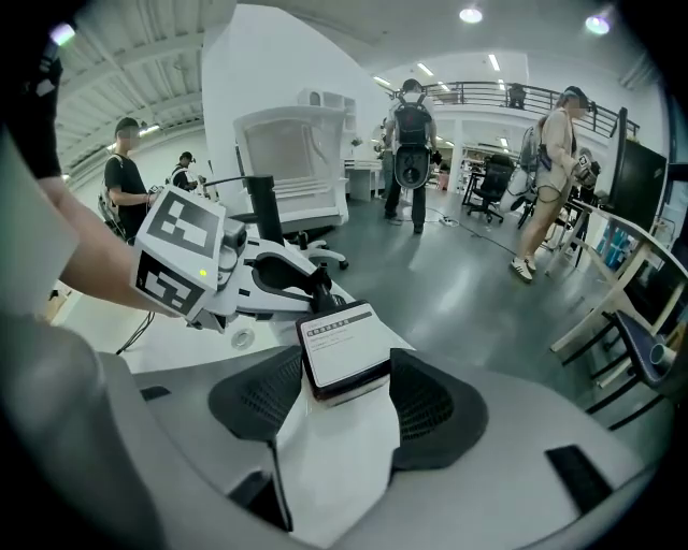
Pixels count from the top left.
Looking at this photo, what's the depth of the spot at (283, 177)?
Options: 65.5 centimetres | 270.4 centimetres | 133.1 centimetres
65.5 centimetres
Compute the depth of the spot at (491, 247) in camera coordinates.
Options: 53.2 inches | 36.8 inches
53.2 inches
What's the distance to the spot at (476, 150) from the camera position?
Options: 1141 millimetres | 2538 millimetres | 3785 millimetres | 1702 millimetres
3785 millimetres
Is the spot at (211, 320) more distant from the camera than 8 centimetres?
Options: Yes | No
Yes
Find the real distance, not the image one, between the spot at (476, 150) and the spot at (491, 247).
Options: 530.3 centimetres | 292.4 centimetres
530.3 centimetres
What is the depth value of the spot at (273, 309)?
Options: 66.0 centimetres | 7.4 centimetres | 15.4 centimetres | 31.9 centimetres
15.4 centimetres
